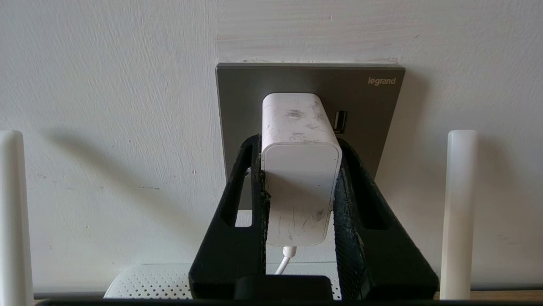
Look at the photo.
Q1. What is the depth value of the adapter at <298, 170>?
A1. 10.4 cm.

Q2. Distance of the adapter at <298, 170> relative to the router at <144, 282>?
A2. 16.1 cm.

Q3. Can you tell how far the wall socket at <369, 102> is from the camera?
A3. 13.8 cm.

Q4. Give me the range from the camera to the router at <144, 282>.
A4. 19.5 cm.

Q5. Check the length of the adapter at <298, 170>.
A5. 7.0 cm.

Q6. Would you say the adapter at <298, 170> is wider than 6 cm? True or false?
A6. False.

